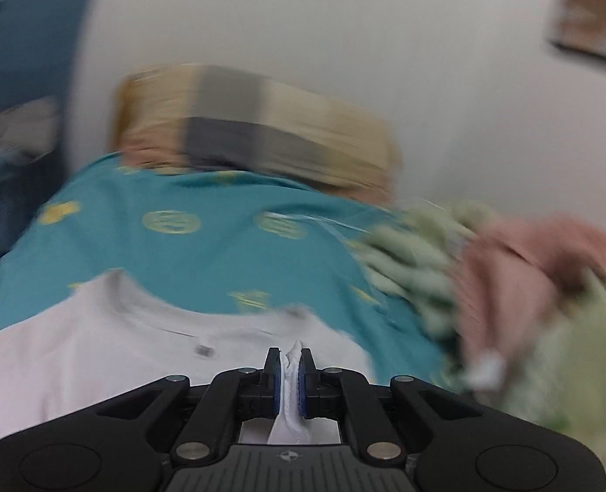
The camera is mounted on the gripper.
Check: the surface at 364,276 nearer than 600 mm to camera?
Yep

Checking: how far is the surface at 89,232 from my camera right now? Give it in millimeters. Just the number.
316

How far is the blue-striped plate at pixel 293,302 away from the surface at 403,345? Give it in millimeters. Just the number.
No blue-striped plate in this image

